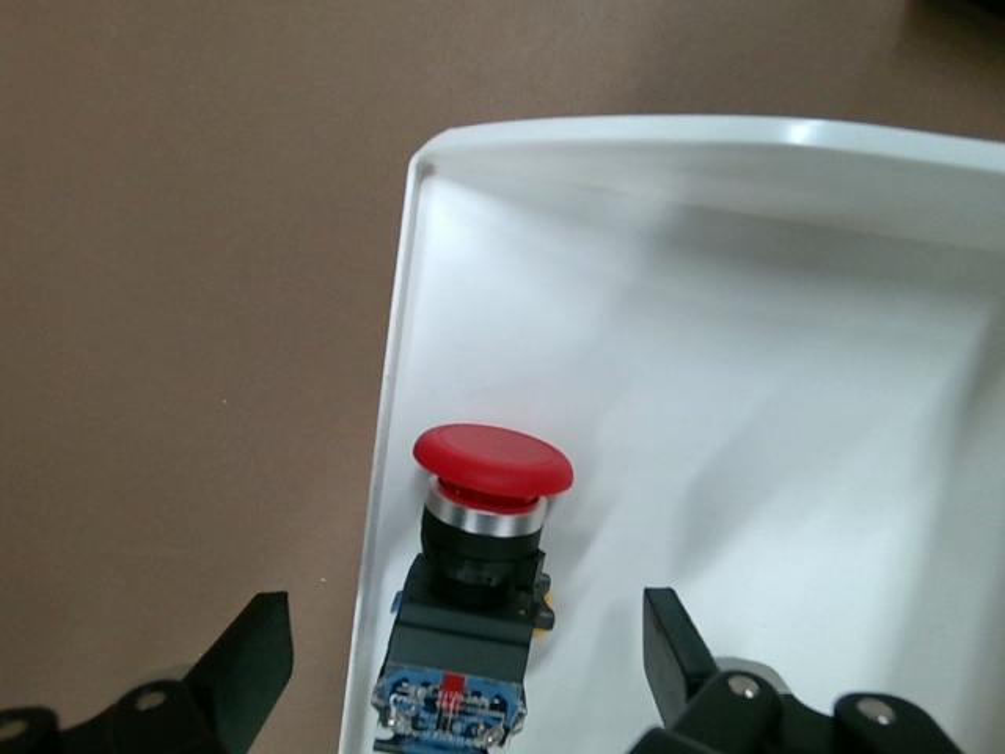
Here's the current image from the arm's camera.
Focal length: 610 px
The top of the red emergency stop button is 18.4 centimeters above the tabletop.
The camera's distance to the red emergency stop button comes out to 13.6 centimeters.
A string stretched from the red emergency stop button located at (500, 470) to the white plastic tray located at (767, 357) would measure 7.6 centimeters.
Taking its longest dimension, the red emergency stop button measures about 3.6 centimeters.
